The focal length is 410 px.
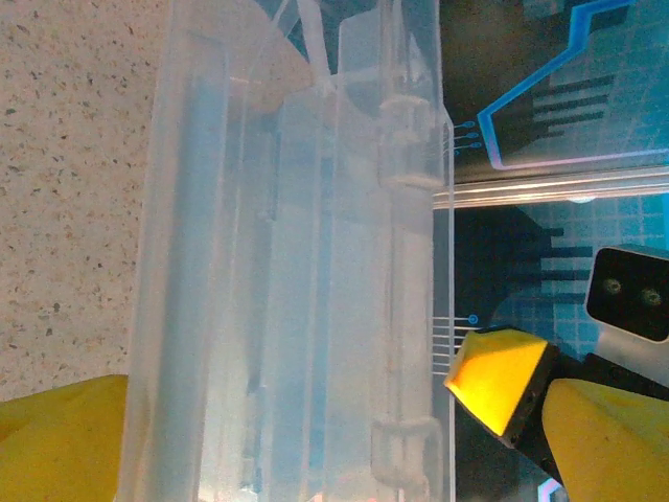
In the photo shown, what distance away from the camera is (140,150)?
23.9 centimetres

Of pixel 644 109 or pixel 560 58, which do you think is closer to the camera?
pixel 560 58

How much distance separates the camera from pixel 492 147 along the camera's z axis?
0.661 m

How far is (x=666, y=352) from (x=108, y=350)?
0.931 feet

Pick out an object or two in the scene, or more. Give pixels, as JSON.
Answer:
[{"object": "lid", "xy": [302, 261]}]

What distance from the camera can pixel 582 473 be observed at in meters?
0.079

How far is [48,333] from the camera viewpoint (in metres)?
0.191

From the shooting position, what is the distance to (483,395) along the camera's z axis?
0.199 meters

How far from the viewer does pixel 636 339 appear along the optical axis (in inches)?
8.01

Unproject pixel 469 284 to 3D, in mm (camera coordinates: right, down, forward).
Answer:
(274, 70, 822)

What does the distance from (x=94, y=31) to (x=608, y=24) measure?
441 mm

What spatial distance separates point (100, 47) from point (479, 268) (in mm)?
746

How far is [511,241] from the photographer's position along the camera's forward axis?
80.0 cm

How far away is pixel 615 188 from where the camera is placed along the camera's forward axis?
2.361 feet

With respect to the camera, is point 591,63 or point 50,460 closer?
point 50,460

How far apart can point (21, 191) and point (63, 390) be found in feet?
0.475

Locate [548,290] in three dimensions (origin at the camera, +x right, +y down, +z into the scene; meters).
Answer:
(0.400, 0.075, 0.757)

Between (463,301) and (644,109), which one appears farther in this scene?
(463,301)
